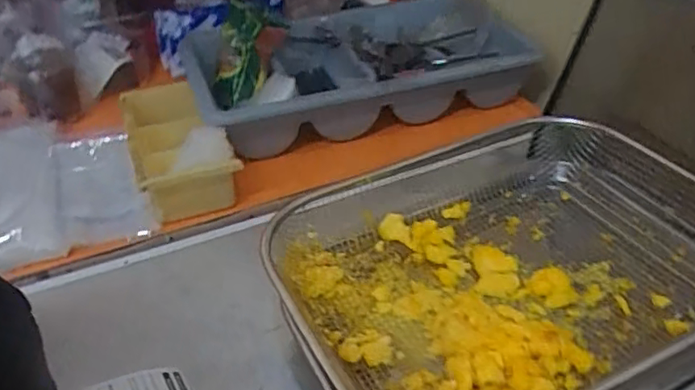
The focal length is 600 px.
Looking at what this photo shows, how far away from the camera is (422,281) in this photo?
531 millimetres

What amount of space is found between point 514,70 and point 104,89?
64.9 cm

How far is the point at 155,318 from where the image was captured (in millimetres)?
569

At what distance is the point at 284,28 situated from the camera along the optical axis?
0.92 m

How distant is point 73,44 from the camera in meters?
0.99

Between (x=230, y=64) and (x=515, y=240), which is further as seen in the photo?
(x=230, y=64)

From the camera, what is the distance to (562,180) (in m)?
0.63

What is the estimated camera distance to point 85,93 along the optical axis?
0.97m

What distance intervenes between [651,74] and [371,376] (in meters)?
0.63

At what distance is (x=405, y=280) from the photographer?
0.53 meters

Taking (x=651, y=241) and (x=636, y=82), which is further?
(x=636, y=82)

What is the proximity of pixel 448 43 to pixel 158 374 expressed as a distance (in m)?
0.69

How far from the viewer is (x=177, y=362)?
1.736 feet

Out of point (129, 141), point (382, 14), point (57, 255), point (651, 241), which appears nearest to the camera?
point (651, 241)

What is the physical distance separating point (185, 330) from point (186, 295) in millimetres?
40

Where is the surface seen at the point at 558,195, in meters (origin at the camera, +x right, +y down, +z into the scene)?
(0.215, 0.000, 0.610)

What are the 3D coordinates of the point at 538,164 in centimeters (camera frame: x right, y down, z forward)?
(20.3, -3.2, 63.5)

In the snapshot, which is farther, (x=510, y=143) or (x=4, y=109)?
(x=4, y=109)

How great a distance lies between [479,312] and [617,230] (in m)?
0.18

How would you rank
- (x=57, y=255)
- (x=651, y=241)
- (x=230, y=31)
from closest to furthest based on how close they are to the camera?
(x=651, y=241) → (x=57, y=255) → (x=230, y=31)

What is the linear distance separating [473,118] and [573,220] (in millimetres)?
376

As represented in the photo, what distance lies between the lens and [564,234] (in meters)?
0.57

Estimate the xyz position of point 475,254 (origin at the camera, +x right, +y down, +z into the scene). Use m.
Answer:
(0.117, 0.054, 0.549)
